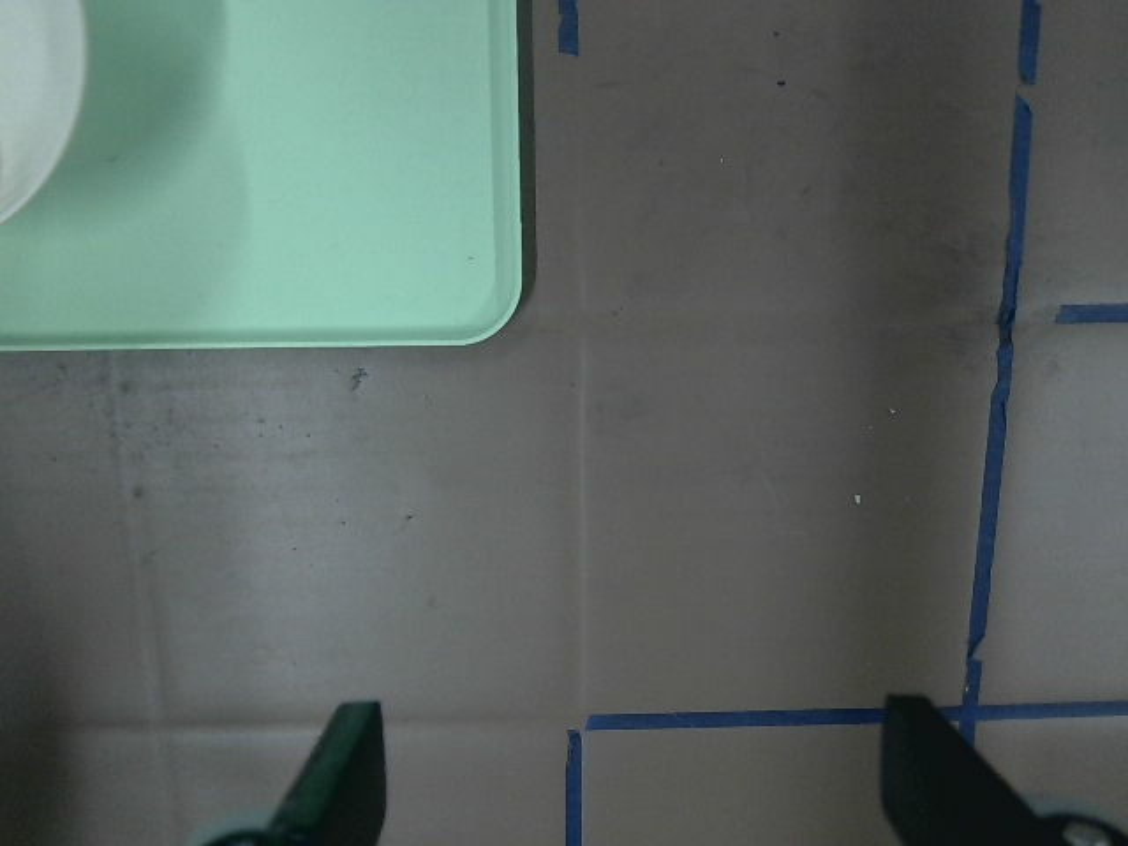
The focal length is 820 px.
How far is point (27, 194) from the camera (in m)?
0.41
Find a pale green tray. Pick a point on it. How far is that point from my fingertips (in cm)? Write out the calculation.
Where the fingertips would meet: at (628, 720), depth ≈ 16.0 cm
Pale green tray: at (291, 171), depth ≈ 41.4 cm
Forward = object depth − fingertip depth = 41.4 − 16.0 = 25.4 cm
Right of the fingertips ≈ -15.2 cm
Down from the fingertips ≈ -18.7 cm
Distance = √(forward² + right² + down²) = √(25.4² + (-15.2)² + (-18.7)²) = 35.0 cm
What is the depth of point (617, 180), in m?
0.42
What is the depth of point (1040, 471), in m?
0.46
